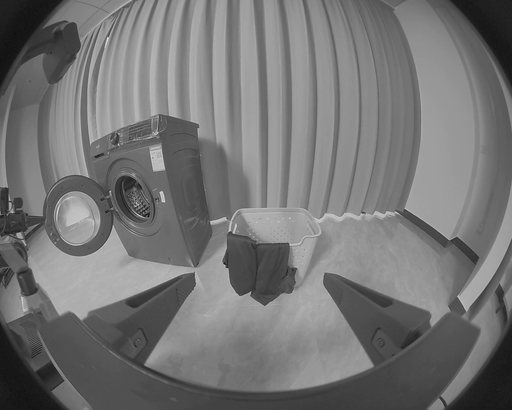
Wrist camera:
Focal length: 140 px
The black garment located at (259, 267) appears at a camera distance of 51.8 cm.
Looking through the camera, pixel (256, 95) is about 82.6 cm away.
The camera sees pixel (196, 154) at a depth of 81.7 cm.
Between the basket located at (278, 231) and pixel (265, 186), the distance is 50.4 cm.
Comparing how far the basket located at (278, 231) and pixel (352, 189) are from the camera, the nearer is the basket located at (278, 231).
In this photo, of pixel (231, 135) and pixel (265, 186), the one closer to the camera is pixel (231, 135).
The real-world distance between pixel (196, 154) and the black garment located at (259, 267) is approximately 75.0 cm.
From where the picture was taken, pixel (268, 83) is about 81.8 cm away.
